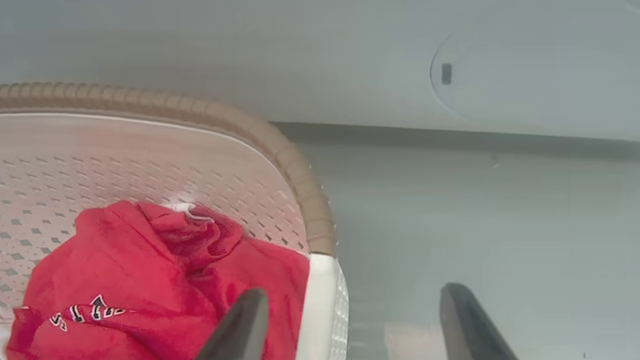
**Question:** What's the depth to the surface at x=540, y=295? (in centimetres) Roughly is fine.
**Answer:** 22

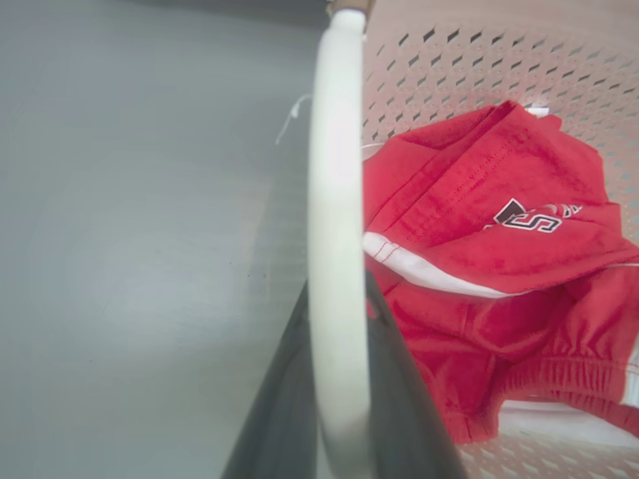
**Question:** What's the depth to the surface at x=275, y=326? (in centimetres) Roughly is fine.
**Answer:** 23

